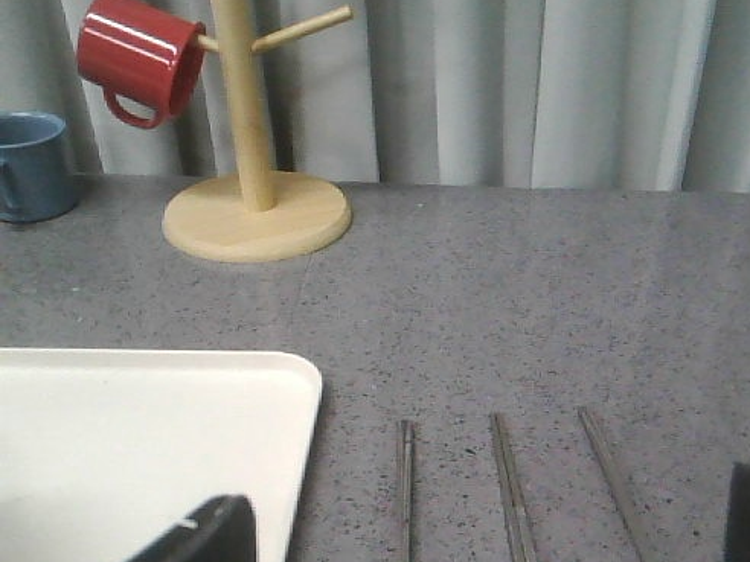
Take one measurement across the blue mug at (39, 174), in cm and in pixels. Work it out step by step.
Physical size ~ 8.8 cm
Opposite edges: (39, 113), (39, 221)
Size in the image = 221 - 113 = 108 px
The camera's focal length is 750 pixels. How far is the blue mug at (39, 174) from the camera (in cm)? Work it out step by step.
Depth = focal length * physical size / size in the image = 750 * 8.8 / 108 = 61.1 cm
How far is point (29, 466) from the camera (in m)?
0.39
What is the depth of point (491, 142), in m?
0.70
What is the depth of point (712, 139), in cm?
70.5
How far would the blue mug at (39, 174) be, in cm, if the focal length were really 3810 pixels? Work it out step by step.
Depth = focal length * physical size / size in the image = 3810 * 8.8 / 108 = 310.4 cm
